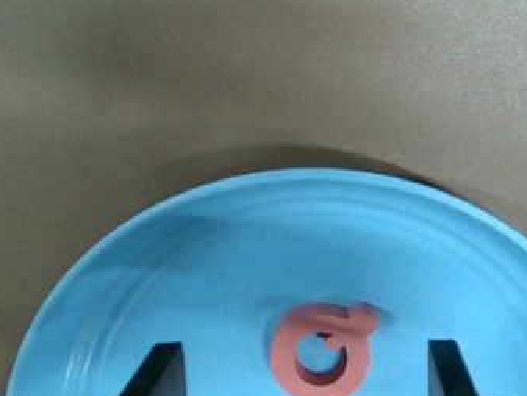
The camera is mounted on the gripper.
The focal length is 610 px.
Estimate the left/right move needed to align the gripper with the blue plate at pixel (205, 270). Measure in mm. left by 33
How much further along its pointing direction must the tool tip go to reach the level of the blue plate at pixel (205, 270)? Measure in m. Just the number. 0.029
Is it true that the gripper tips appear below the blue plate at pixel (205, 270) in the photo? yes
